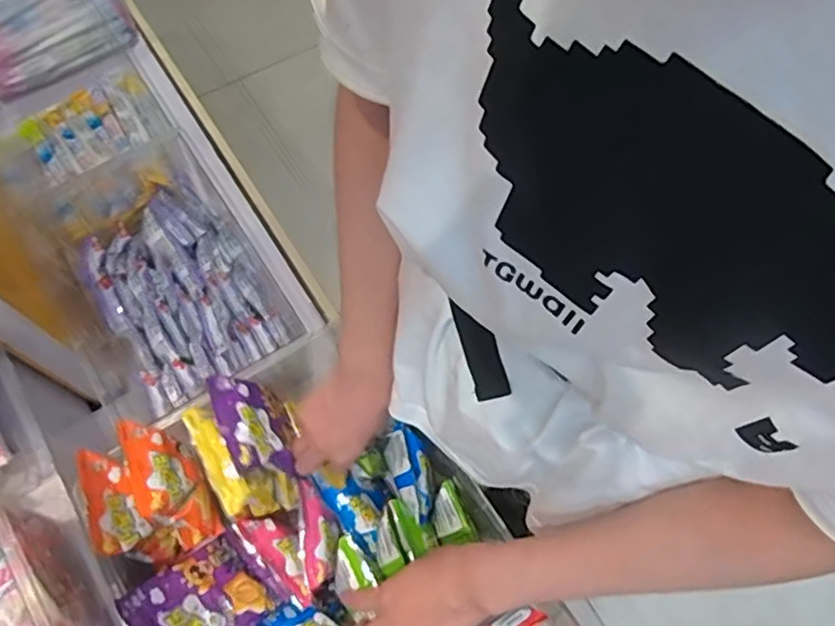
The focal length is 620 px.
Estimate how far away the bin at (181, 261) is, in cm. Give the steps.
Opposite edges: (99, 167), (248, 375)
Actual size ≈ 31.2 cm
Size in pixels = √((248 - 99)² + (375 - 167)²) = 256 px
Depth = focal length × actual size / size in pixels = 620 × 31.2 / 256 = 75.6 cm
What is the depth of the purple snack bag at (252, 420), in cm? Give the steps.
Opposite edges: (208, 379), (296, 477)
Actual size ≈ 12.1 cm
Size in pixels = √((296 - 208)² + (477 - 379)²) = 132 px
Depth = focal length × actual size / size in pixels = 620 × 12.1 / 132 = 56.8 cm
